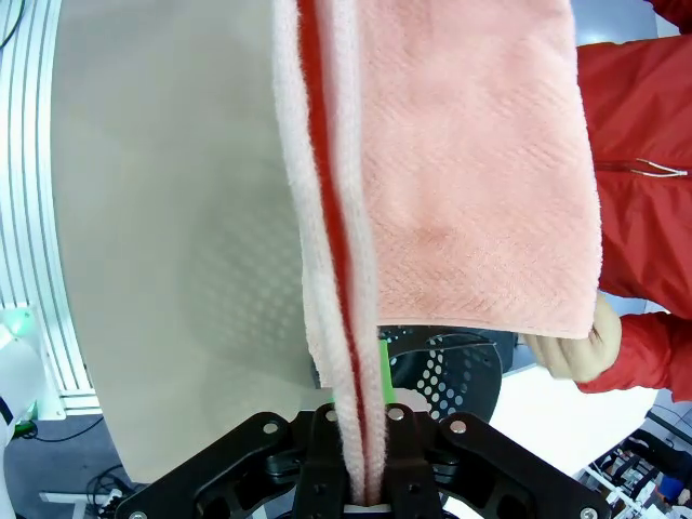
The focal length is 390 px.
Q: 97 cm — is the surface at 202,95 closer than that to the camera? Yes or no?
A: yes
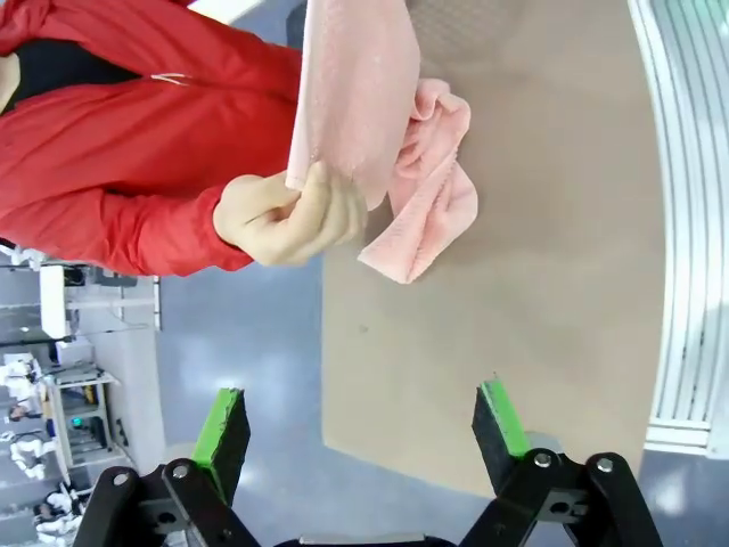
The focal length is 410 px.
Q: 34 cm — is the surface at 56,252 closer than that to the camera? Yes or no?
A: no
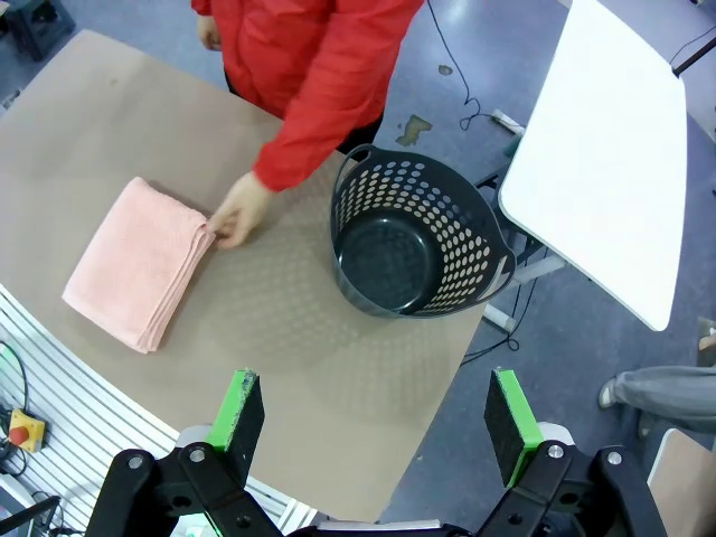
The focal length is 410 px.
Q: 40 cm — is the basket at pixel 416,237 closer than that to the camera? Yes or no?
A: no
